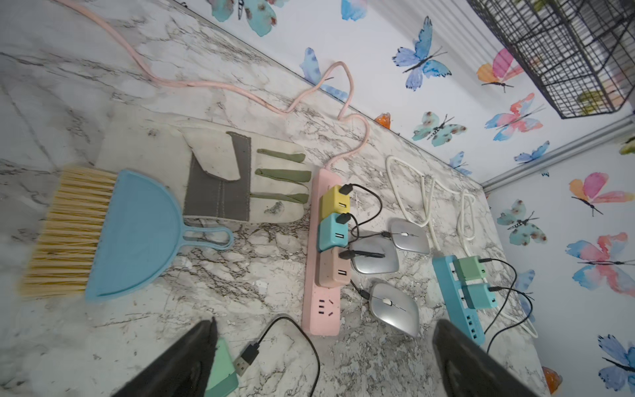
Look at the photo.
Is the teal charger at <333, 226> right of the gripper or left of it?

Right.

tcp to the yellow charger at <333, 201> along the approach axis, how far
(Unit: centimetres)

20.6 centimetres.

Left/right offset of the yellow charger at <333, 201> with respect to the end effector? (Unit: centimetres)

Right 1.8 centimetres.

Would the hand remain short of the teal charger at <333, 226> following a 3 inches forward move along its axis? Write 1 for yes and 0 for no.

1

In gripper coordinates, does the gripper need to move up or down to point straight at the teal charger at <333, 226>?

Down.

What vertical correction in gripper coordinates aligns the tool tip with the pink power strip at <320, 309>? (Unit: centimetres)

Down 15.2 centimetres.

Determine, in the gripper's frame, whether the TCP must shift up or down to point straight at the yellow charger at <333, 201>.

Down.

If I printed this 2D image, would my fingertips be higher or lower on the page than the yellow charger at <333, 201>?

Lower.

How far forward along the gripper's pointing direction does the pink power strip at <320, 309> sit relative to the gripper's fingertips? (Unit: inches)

5.2 inches.

